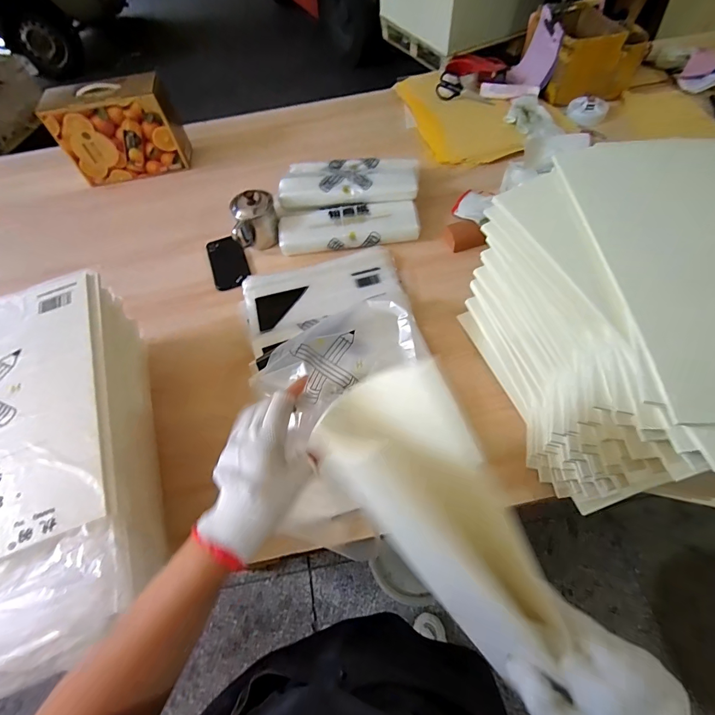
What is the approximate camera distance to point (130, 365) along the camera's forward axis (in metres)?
0.573

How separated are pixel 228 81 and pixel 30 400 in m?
2.041

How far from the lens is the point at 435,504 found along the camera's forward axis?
31.5 cm

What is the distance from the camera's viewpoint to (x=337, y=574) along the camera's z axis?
3.871 ft

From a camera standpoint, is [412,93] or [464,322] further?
[412,93]

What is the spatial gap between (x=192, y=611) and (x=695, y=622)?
4.623 ft

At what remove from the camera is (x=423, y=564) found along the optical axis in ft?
1.054

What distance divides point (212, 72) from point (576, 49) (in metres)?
1.734

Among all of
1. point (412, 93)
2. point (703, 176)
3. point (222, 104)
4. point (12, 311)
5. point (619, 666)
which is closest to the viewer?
point (619, 666)

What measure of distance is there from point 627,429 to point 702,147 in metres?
0.384

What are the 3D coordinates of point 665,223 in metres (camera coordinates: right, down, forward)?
(0.418, -0.181, 0.518)

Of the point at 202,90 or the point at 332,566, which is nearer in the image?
the point at 332,566

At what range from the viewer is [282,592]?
1.165m

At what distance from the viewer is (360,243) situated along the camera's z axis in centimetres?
79.2

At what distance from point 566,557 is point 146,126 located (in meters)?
1.629

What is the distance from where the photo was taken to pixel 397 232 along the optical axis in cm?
78.9

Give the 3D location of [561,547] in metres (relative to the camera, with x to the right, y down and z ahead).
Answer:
(0.624, 0.580, 1.166)

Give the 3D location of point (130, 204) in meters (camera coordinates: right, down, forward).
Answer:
(-0.577, -0.389, 0.973)

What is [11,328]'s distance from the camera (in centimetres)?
50.9

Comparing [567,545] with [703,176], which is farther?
[567,545]

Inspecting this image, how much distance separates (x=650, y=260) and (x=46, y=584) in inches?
31.88

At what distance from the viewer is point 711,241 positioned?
0.480 metres

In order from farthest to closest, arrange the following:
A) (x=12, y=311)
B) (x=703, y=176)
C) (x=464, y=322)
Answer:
(x=464, y=322)
(x=12, y=311)
(x=703, y=176)
